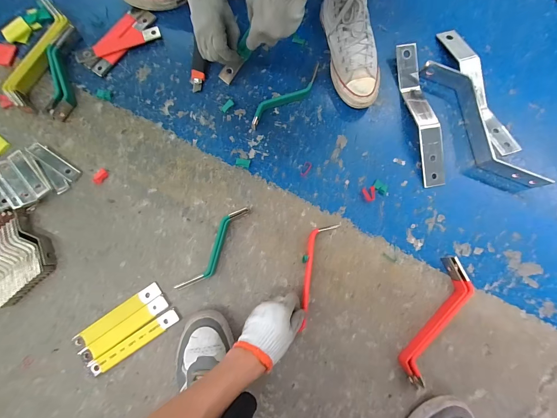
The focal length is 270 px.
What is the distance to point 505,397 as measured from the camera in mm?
536

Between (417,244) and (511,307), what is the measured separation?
0.231m

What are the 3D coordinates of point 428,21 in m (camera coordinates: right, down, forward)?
(0.373, -0.466, 0.661)

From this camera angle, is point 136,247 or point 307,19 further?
point 307,19

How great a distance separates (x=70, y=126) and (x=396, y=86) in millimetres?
749

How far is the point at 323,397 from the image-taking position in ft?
1.715

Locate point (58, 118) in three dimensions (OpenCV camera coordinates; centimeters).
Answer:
(-48.2, -19.7, 58.3)

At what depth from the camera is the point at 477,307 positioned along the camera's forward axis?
562mm

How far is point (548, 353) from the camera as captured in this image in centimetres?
54.8

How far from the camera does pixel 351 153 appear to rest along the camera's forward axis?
0.605 meters

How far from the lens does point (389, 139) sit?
61.4 cm

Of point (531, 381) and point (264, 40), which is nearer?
point (264, 40)

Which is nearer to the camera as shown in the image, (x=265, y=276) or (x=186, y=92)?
(x=265, y=276)

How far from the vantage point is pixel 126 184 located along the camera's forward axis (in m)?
0.560

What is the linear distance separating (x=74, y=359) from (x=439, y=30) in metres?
1.072

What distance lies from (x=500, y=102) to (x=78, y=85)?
38.50 inches

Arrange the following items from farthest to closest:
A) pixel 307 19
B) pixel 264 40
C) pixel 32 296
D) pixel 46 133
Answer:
pixel 307 19 > pixel 46 133 > pixel 32 296 > pixel 264 40

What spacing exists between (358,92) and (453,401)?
626 millimetres

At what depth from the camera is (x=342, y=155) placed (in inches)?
23.81

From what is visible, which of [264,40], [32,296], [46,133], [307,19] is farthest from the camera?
[307,19]

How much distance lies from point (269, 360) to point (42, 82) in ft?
2.510

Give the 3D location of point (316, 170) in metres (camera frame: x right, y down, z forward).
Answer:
(0.085, -0.085, 0.597)

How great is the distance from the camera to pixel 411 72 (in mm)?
624
